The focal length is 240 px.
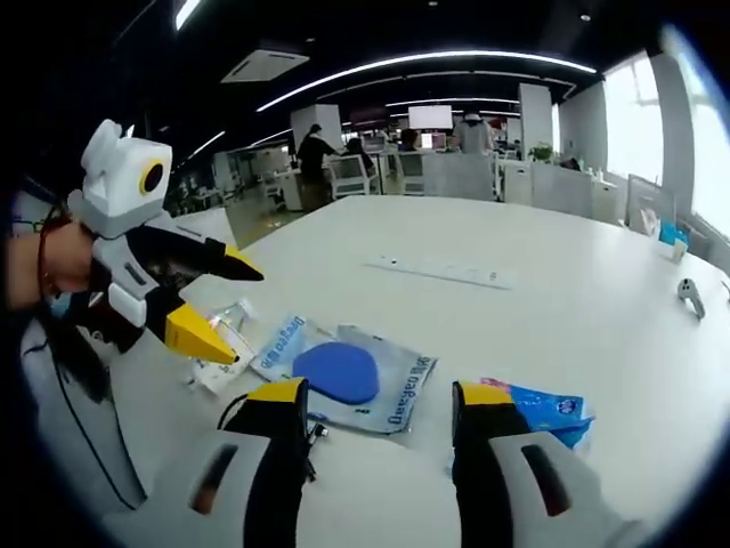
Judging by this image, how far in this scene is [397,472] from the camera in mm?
162

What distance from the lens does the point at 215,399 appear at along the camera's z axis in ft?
0.775

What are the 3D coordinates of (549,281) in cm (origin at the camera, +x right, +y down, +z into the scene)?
(32.7, 0.6, 36.6)

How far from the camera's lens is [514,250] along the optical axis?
0.481 meters

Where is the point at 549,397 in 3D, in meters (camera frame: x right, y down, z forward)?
(0.186, 0.128, 0.183)

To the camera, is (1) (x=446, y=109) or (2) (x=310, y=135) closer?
(1) (x=446, y=109)

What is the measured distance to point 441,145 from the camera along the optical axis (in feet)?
8.632

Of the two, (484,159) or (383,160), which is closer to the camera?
(484,159)

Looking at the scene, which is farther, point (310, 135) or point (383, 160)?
point (383, 160)

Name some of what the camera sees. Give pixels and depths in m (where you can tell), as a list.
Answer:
- small tube-like pack [221,331]
- long white strip [439,272]: 0.440 m

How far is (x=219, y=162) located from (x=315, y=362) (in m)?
6.377

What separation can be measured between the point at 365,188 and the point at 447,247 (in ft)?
8.165

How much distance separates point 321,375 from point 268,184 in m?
4.960

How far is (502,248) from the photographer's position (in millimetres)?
497

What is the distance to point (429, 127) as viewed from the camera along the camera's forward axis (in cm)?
268.4

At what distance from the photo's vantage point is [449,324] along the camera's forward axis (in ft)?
1.052

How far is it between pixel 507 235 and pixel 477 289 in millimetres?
273

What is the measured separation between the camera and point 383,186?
357.9cm
